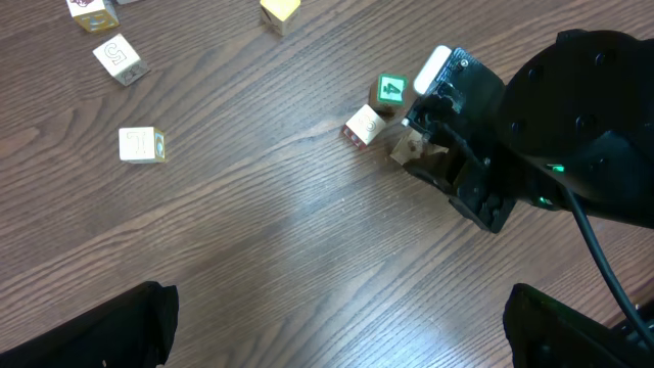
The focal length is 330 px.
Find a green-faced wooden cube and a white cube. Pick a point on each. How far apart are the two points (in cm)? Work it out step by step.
Green-faced wooden cube: at (389, 87), depth ~ 33.5 cm
White cube: at (117, 55), depth ~ 30.1 cm
Difference across the image ~ 25.7 cm
Depth difference = 33.5 - 30.1 = 3.4 cm
Straight-line distance = sqrt(difference across the image**2 + depth difference**2) = sqrt(25.7**2 + 3.4**2) = 25.9 cm
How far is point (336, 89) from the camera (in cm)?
36.0
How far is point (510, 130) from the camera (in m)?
0.15
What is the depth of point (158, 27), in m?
0.34
